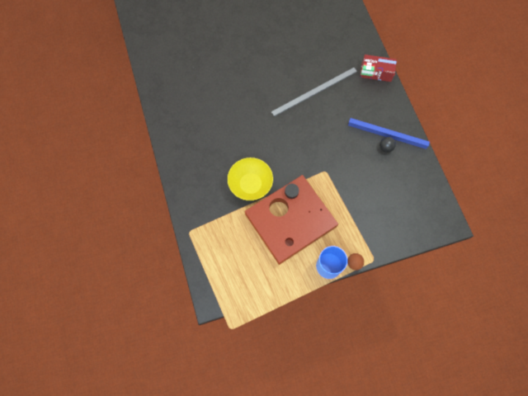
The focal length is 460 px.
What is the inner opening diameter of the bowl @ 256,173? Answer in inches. 4.3
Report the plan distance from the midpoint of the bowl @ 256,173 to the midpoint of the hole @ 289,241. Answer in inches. 7.2
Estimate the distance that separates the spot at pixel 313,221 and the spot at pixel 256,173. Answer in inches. 7.6
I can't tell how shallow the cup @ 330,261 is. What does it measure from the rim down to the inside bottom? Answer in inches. 2.9
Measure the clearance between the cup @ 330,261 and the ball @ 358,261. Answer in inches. 0.4
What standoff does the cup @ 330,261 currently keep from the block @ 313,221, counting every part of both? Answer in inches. 1.4
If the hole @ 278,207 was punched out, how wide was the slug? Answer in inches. 1.9
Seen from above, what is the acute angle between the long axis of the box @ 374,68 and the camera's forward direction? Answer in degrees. 79
